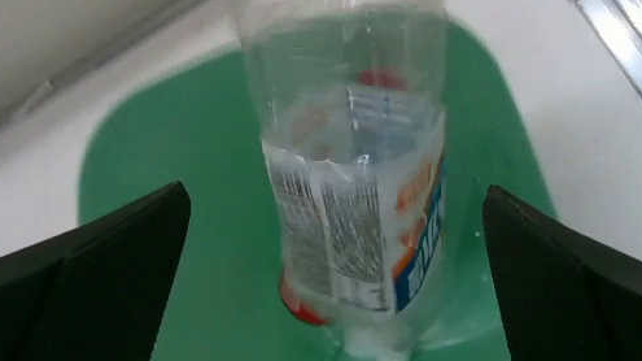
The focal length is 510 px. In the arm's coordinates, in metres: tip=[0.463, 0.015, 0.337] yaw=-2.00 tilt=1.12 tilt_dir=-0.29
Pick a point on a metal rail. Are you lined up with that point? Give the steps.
Metal rail: pixel (641, 55)
Going straight down, the gripper lands at: (443, 233)
Gap right in the image ≈ 0.173 m
Gap up in the image ≈ 0.151 m
Image right, in the arm's axes = (cos(yaw), sin(yaw)) = (cos(-2.00), sin(-2.00)) = (-0.416, -0.909)
Image up, in the arm's axes = (-sin(yaw), cos(yaw)) = (0.909, -0.416)
Move = gap right × image right + gap up × image up = 0.173 × (-0.416, -0.909) + 0.151 × (0.909, -0.416) = (0.065, -0.220) m
New position = tip + move = (0.463, 0.015) + (0.065, -0.220) = (0.528, -0.205) m
Distance to move = √(0.065² + (-0.220)²) = 0.229 m
Lined up (within 0.02 m)? 0.229 ≥ 0.02, so no
